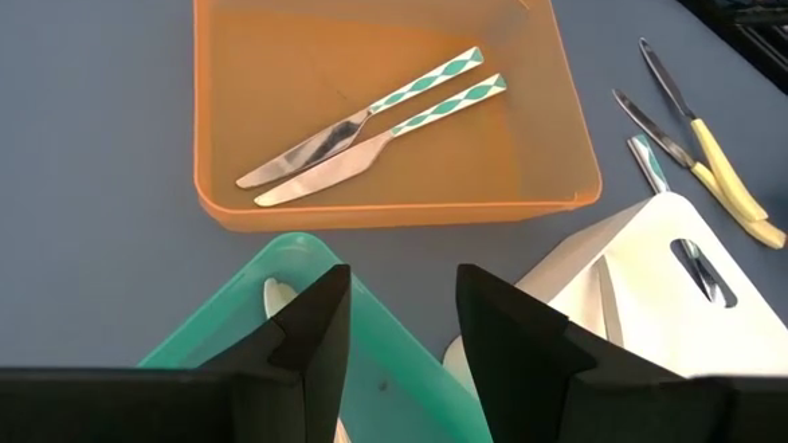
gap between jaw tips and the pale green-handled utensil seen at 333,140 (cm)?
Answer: Looks like 20.9 cm.
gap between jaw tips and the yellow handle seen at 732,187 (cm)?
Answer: Looks like 45.0 cm.
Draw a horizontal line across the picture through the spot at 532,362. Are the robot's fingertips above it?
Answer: Yes.
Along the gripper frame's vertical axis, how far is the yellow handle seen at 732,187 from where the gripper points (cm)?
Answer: It's 6.6 cm down.
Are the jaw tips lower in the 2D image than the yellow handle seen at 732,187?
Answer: Yes.
